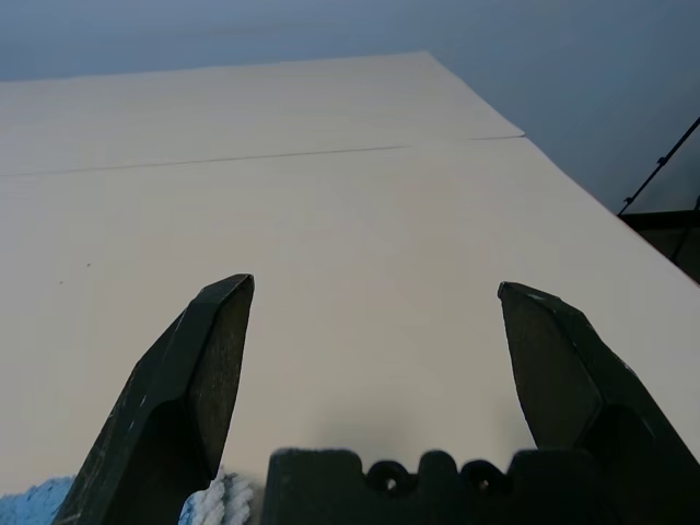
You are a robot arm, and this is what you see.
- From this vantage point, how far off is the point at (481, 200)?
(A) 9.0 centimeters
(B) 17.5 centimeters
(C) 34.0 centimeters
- C
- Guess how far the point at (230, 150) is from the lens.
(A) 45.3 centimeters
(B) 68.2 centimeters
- A
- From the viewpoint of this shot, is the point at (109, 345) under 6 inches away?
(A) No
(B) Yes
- A
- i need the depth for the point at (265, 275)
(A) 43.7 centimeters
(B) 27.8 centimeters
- B
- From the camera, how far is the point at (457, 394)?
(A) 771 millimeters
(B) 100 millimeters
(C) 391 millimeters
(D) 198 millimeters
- D
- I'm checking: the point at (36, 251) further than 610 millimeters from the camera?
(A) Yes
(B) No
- B
